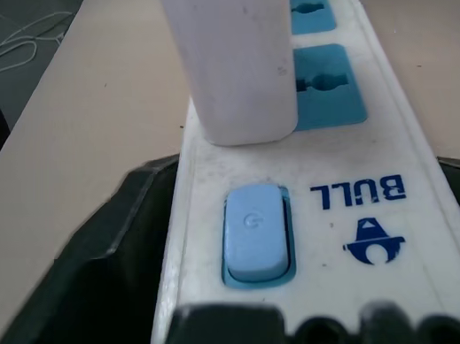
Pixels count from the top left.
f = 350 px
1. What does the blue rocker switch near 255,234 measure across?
1.1 cm
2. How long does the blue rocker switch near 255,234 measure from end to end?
1.8 cm
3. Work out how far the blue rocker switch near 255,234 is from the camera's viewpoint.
6.4 cm
